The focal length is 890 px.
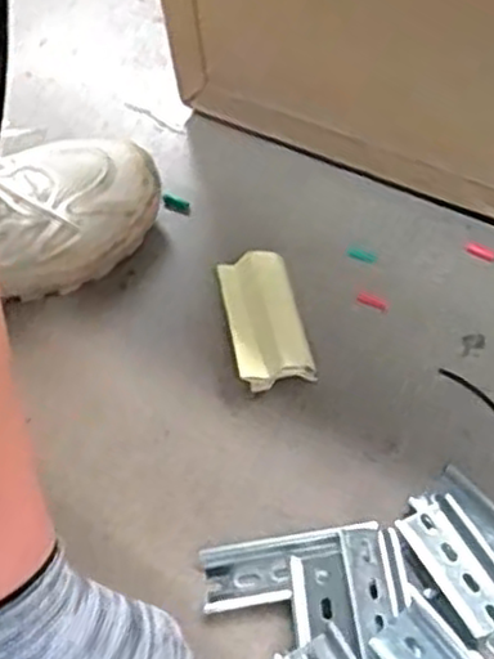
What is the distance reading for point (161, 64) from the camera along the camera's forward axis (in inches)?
30.34

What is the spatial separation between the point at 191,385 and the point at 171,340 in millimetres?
40

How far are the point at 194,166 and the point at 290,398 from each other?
8.77 inches

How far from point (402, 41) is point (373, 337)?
18.1 centimetres

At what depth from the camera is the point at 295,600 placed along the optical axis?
458 millimetres

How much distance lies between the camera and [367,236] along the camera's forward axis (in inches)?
23.95

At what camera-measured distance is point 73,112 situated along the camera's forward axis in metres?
0.735

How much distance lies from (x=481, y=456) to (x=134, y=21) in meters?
0.490

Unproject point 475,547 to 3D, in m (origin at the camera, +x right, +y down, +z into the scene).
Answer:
(0.124, 0.118, 0.465)

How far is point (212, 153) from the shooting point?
0.687 metres

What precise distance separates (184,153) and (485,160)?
23.5cm

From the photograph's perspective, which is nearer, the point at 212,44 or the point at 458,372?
the point at 458,372

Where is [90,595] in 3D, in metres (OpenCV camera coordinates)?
(-0.067, 0.114, 0.383)

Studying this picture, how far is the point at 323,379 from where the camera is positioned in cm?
54.4

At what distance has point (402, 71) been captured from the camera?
0.561 meters

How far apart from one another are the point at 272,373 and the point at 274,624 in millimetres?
150

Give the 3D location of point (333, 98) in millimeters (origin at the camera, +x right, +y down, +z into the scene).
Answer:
(59, -154, 607)

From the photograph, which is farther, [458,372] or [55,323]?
[55,323]

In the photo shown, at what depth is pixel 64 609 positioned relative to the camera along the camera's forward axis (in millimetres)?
362

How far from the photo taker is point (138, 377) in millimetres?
565

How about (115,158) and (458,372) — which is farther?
(115,158)
